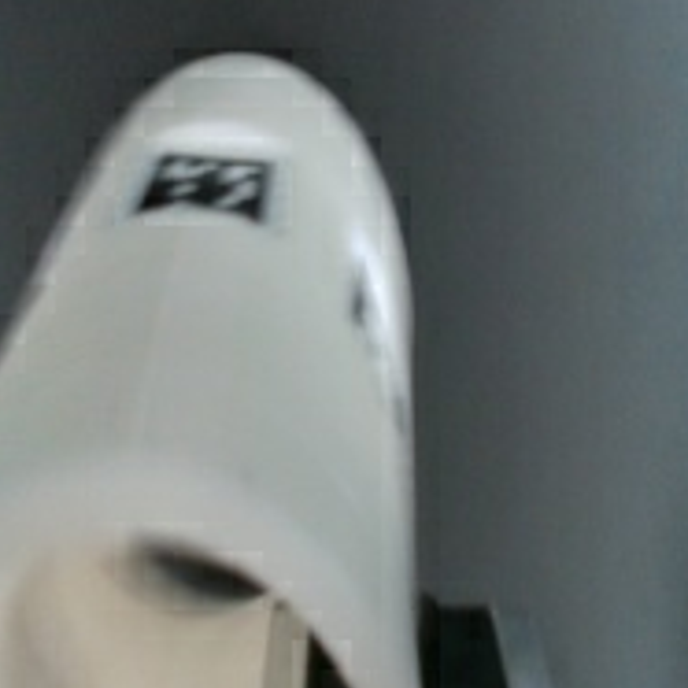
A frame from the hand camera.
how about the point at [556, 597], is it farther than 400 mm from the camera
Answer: no
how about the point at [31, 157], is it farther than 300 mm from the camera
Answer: no
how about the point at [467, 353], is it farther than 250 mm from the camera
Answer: no
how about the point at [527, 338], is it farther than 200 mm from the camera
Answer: no
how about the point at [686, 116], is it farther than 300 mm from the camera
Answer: no
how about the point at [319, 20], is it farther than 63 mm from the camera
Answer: yes
